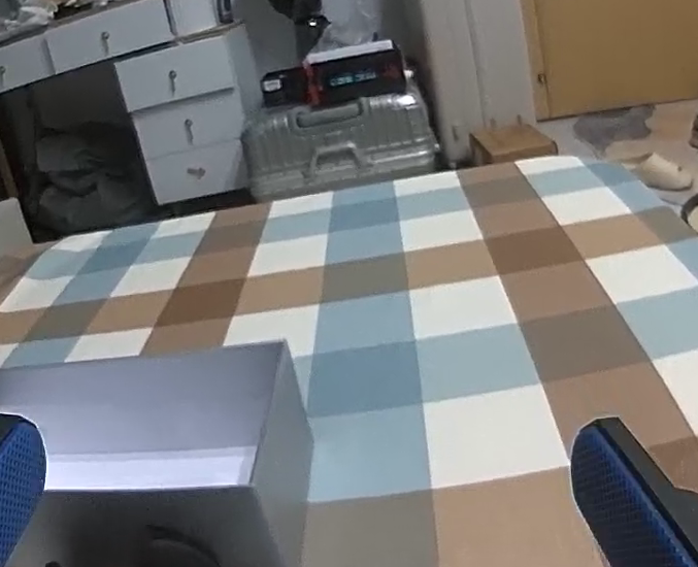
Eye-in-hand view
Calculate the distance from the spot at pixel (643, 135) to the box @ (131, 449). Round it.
Looks like 197 cm.
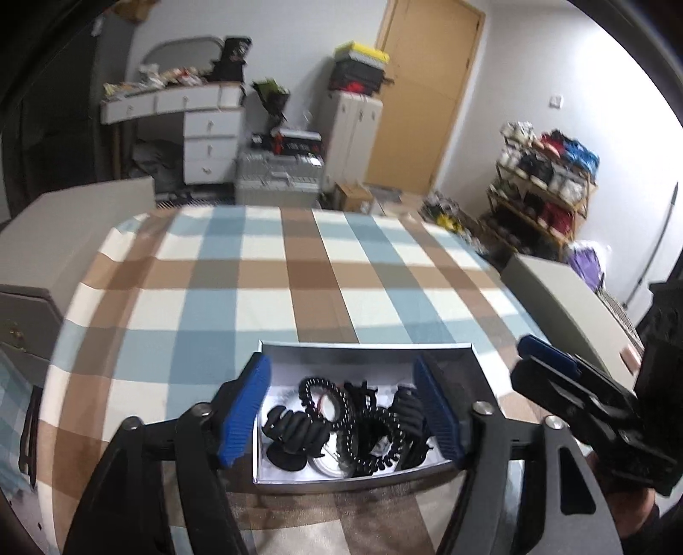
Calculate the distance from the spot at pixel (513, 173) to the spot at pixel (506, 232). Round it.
Looks like 38 cm.
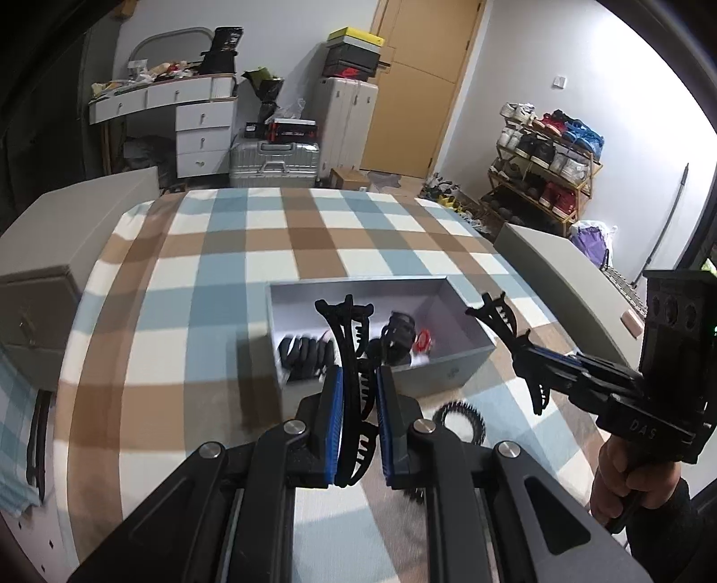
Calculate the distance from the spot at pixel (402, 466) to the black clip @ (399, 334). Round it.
Looks like 17 cm.
